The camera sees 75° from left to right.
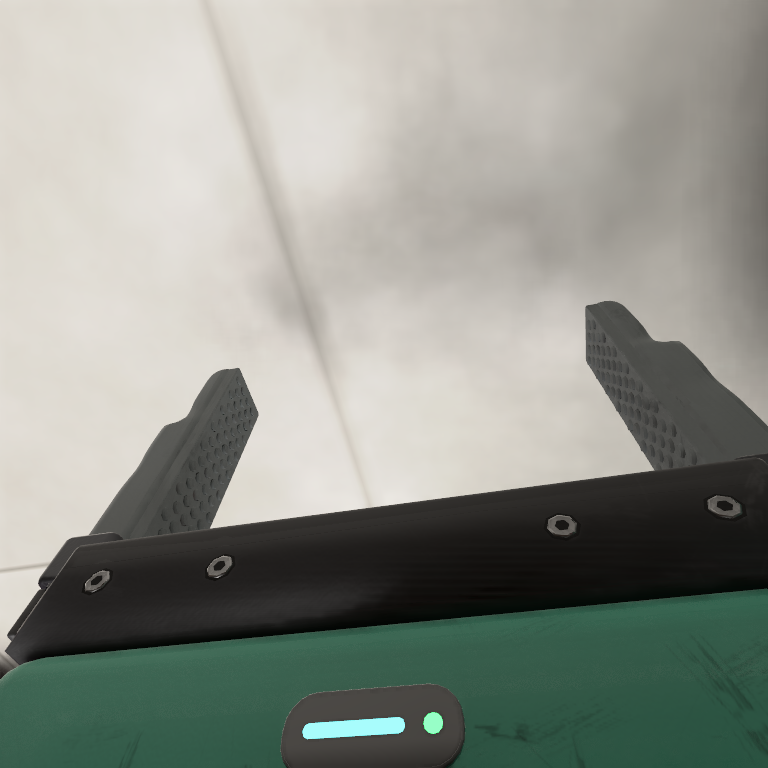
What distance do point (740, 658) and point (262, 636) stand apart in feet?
0.180

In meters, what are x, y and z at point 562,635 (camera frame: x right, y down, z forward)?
(0.020, 0.028, 0.056)

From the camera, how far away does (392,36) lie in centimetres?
15.0

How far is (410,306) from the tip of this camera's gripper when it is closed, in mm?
39

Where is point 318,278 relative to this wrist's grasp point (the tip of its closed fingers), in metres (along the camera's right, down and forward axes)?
(-0.033, -0.034, 0.027)

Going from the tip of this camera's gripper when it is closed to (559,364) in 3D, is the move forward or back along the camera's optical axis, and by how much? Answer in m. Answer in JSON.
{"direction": "forward", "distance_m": 0.043}

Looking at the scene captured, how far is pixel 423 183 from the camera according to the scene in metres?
0.172

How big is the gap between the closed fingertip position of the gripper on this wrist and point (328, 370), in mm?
58

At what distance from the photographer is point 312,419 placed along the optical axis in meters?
0.226

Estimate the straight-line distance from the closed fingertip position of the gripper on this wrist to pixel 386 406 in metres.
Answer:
0.060

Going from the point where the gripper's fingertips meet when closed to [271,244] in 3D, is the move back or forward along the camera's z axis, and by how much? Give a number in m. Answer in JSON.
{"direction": "forward", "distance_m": 0.020}

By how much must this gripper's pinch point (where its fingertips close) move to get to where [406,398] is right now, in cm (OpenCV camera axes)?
(0.2, 1.3, 5.4)

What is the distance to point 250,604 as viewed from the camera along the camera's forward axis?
6.9cm

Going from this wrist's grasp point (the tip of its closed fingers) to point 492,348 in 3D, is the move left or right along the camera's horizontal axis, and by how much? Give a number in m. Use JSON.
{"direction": "right", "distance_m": 0.036}

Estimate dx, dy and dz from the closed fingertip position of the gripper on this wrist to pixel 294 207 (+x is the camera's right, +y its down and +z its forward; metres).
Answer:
(-0.040, -0.056, 0.013)

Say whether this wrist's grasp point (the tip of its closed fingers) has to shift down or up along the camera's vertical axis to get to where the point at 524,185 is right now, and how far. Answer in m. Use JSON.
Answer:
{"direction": "up", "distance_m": 0.061}

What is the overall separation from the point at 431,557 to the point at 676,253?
16.6 cm

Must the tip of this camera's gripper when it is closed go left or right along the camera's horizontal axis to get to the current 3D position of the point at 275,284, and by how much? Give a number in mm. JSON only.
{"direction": "left", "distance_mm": 50}

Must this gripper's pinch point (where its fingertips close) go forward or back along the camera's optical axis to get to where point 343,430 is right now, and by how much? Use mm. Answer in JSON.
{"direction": "forward", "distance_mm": 65}

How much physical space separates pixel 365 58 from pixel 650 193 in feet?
0.342
